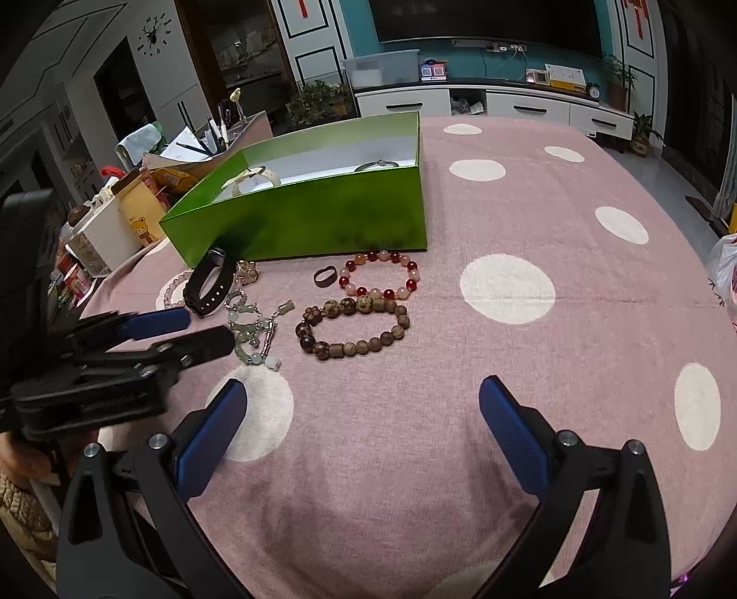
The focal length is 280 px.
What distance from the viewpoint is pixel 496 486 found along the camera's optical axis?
0.348 ft

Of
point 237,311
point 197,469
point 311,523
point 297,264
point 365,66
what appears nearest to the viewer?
point 197,469

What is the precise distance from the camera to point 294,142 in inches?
14.13

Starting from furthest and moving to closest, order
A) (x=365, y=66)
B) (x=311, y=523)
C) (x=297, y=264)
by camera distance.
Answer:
(x=365, y=66), (x=297, y=264), (x=311, y=523)

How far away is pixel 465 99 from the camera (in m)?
1.445

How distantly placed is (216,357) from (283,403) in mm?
50

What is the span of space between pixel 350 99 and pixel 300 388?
2111 millimetres

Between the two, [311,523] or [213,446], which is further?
[311,523]

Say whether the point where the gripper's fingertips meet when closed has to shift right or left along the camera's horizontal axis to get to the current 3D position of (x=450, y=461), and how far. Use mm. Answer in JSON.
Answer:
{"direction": "right", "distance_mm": 42}

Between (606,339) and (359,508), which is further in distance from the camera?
(606,339)

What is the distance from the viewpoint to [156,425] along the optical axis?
0.163 m

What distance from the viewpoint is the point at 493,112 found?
138.7 centimetres

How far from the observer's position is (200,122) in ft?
6.628

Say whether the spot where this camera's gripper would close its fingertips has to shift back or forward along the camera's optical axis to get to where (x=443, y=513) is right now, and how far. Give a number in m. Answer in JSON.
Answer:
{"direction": "back", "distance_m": 0.025}

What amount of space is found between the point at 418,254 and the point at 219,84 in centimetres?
297.9

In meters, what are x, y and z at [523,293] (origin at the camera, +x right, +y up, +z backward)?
(0.113, 0.004, -0.179)

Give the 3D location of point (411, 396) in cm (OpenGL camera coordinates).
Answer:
(2.6, -5.5, -15.1)

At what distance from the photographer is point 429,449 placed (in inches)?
5.06

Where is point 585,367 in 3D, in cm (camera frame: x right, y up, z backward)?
(13.6, -4.2, -13.1)

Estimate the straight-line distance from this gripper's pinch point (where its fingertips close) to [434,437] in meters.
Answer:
0.050

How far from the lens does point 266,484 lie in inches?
5.06

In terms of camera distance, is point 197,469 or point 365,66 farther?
point 365,66

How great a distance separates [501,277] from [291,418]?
17.4 cm

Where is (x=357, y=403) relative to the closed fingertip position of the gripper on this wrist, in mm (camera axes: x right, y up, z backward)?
(-5, -23, -26)

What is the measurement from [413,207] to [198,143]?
55.6 cm

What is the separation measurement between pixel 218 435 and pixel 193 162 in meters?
0.542

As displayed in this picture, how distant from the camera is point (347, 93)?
1626 mm
